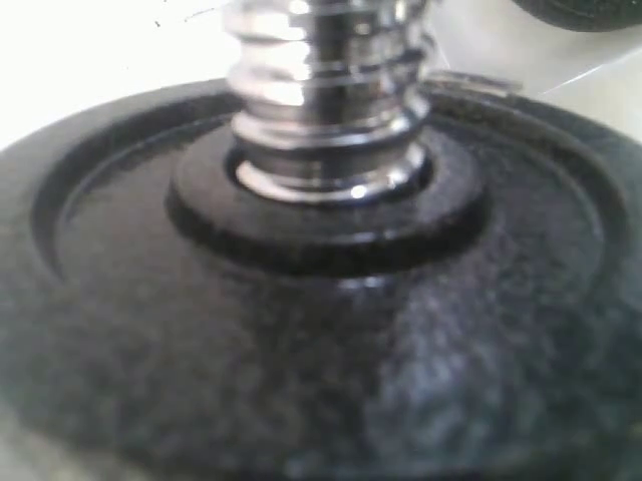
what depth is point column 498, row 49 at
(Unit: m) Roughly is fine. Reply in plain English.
Looking through the camera, point column 498, row 49 is about 0.19 metres away.
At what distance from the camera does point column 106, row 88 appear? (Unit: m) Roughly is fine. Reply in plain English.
Point column 106, row 88 is at a depth of 0.19 metres.
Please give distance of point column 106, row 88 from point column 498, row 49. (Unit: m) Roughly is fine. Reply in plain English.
The actual distance between point column 106, row 88 and point column 498, row 49 is close to 0.15 metres.
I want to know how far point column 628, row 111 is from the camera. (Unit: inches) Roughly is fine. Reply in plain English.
Point column 628, row 111 is at a depth of 8 inches.
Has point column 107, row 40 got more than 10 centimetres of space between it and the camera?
yes
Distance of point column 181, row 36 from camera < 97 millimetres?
no
